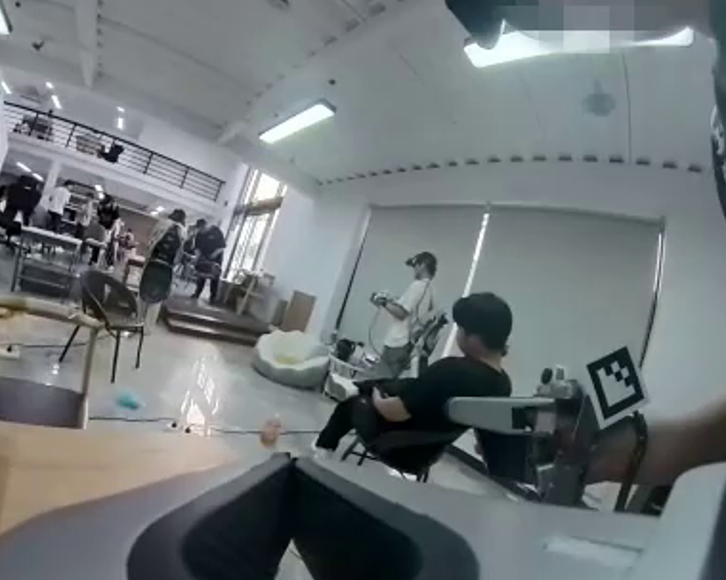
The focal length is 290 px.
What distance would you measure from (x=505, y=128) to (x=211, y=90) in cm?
310.0

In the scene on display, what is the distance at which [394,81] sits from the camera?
7.379 feet

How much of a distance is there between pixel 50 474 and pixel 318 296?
4218 mm

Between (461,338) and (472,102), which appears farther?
(472,102)

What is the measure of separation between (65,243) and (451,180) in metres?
4.677

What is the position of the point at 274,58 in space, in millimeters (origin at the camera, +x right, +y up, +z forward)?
(-674, 2130, 2174)

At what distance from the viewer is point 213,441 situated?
715 mm

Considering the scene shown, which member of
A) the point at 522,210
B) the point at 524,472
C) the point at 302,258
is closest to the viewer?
the point at 524,472

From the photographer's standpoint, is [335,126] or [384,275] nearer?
[335,126]

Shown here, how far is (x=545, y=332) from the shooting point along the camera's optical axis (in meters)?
2.654

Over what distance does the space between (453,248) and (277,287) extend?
3.210 metres

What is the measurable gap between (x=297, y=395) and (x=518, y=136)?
3.243 metres

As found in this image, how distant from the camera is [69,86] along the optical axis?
201.2cm

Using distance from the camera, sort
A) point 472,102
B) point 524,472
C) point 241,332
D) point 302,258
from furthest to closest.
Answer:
point 302,258, point 241,332, point 472,102, point 524,472

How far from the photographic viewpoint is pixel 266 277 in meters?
5.043

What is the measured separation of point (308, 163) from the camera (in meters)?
4.280

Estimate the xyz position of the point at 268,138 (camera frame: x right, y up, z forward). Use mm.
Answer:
(-1000, 1769, 3003)

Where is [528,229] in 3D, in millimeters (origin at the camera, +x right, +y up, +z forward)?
(1741, 635, 2973)

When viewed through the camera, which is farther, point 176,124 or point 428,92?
point 176,124

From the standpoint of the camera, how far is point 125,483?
1.298ft

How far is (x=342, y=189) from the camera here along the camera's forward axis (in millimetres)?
4639

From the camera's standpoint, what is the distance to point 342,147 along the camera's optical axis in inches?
143.03

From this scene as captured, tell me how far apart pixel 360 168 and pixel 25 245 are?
4747 millimetres
